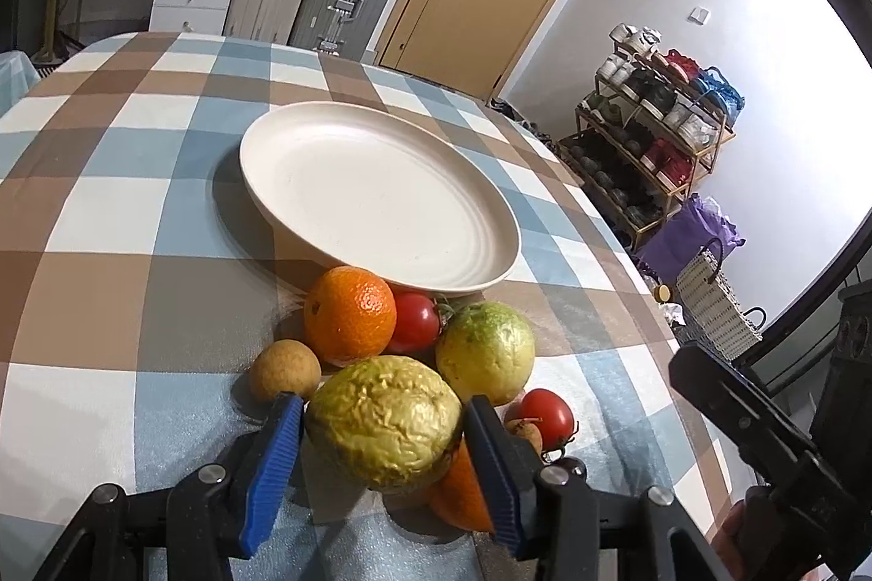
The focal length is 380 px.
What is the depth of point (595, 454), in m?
0.194
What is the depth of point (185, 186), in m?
0.198
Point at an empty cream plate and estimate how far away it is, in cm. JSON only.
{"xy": [386, 194], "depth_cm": 26.1}
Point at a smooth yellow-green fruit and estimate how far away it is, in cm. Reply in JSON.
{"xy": [485, 351], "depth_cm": 15.4}
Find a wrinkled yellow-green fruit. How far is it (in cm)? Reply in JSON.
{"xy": [386, 421], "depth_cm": 10.2}
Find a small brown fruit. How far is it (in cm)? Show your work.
Position in the image: (286, 372)
Edge pixels: (248, 373), (320, 366)
Apparent span = √((320 - 248)² + (373 - 366)²) = 72 px
True span ≈ 2.7 cm
Depth = focal length · true span / apparent span = 380 · 2.7 / 72 = 14.2 cm
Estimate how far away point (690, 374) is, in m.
0.105
